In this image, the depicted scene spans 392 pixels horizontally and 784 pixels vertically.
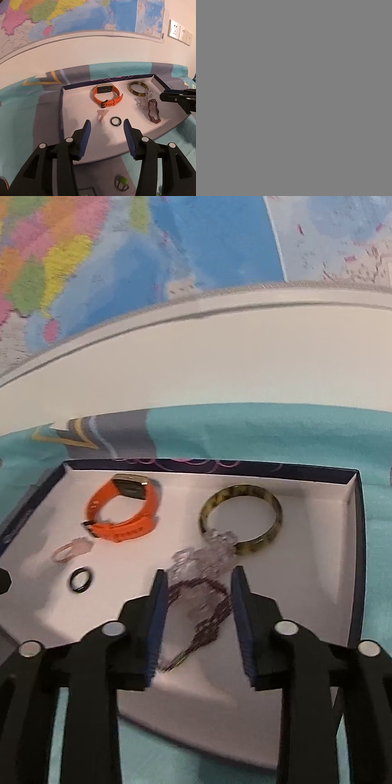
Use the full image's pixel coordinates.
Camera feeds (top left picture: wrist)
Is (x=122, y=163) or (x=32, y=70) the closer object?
(x=122, y=163)

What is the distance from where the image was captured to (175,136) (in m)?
0.145

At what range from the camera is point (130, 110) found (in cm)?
20.6

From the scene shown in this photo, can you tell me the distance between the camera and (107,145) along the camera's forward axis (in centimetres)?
15.2

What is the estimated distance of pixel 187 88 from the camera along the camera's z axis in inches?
10.65

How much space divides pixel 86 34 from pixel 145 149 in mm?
291

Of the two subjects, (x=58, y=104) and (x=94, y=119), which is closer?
(x=94, y=119)

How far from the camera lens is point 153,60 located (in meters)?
0.331

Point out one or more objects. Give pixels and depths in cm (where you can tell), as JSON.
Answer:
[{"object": "orange watch", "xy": [107, 97], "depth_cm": 23.8}, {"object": "pale pink ring", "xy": [101, 115]}, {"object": "tray", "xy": [75, 106], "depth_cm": 21.8}, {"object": "black ring", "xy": [115, 121]}]

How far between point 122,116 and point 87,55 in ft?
0.683

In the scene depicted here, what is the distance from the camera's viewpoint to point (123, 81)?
265 millimetres

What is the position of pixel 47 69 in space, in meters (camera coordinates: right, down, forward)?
(-0.167, -0.093, 0.267)

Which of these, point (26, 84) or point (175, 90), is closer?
point (175, 90)

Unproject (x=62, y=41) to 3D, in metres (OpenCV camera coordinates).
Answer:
(-0.106, -0.162, 0.227)

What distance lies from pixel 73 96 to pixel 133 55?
0.252m

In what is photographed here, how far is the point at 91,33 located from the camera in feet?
0.753

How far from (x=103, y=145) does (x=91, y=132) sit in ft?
0.115

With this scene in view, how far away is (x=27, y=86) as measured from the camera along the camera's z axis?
0.255 metres
